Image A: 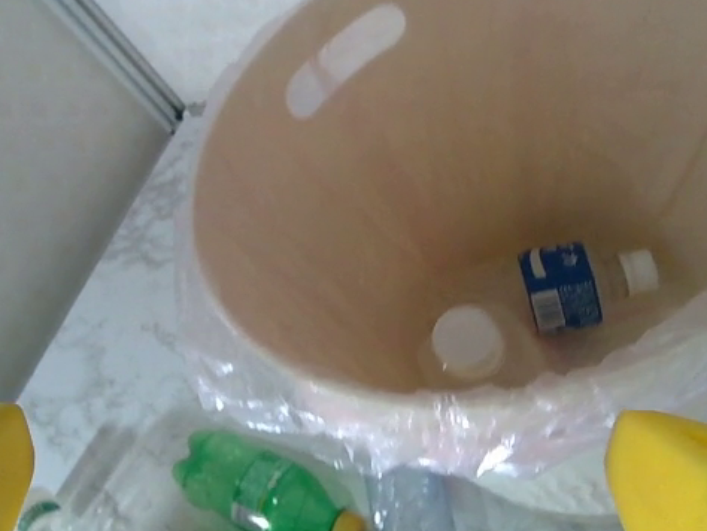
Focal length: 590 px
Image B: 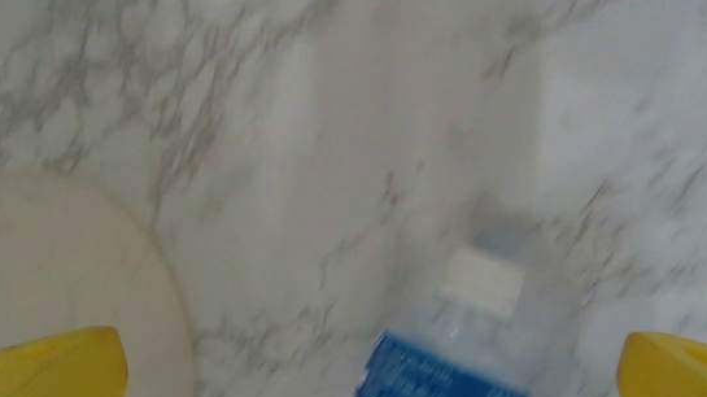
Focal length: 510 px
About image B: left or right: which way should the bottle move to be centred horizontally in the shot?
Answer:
Left
